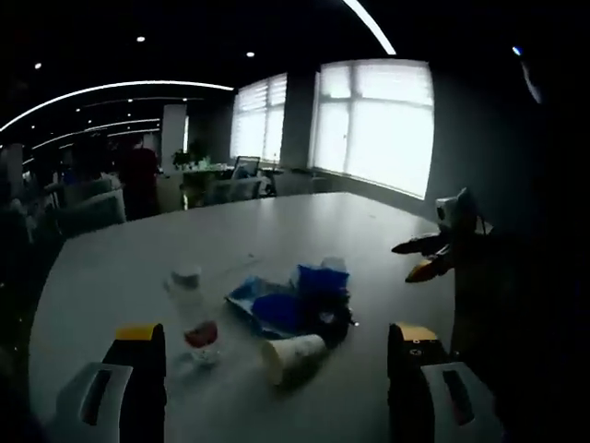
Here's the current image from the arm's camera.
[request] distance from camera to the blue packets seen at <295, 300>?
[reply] ~16.2 inches.
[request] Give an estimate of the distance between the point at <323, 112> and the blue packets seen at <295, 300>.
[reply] ~113.9 inches.
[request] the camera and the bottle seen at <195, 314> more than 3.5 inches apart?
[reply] Yes.
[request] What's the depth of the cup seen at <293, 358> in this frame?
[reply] ~9.2 inches.
